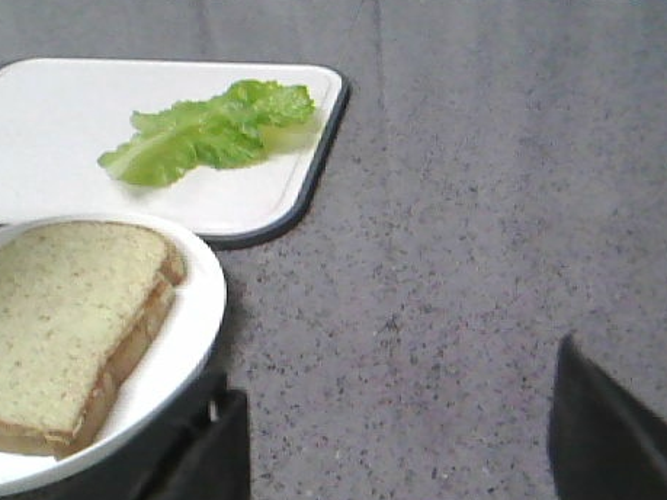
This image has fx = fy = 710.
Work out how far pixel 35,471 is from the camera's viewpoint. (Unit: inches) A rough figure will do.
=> 12
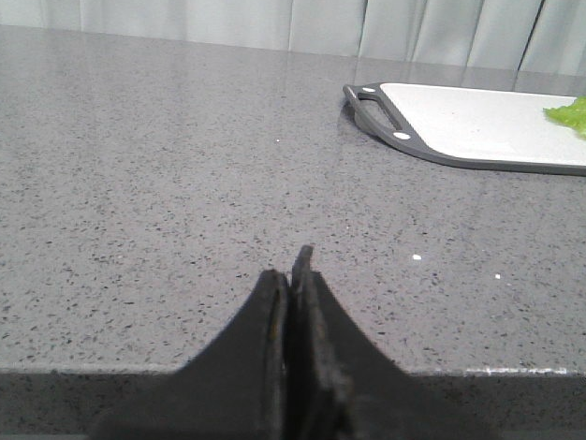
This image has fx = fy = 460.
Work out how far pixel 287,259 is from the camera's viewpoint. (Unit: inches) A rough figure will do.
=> 10
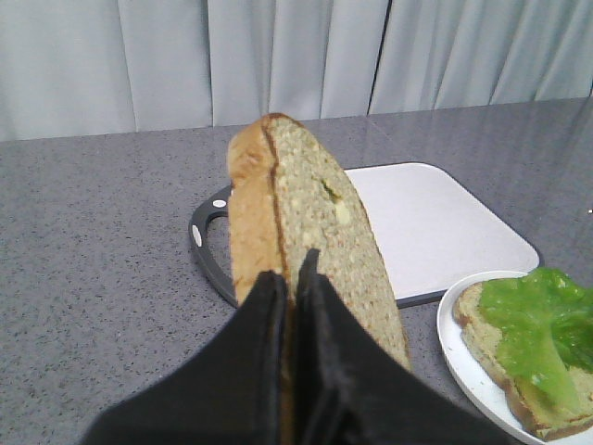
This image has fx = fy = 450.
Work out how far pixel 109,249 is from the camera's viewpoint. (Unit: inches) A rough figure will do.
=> 19
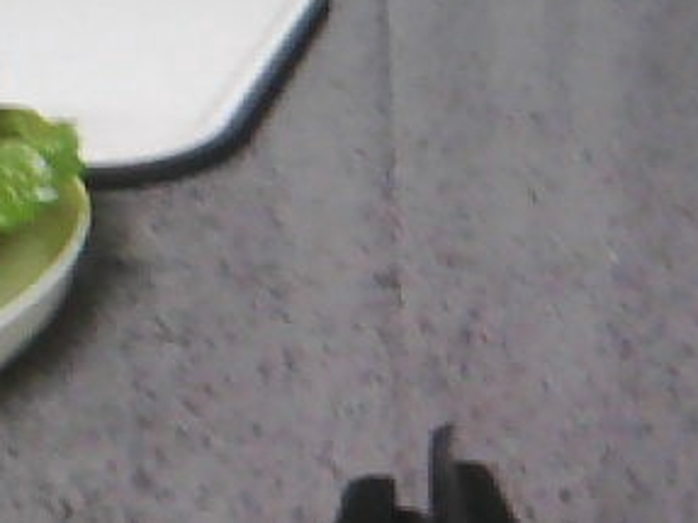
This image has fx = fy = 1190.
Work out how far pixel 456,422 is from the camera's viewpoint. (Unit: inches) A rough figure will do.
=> 11
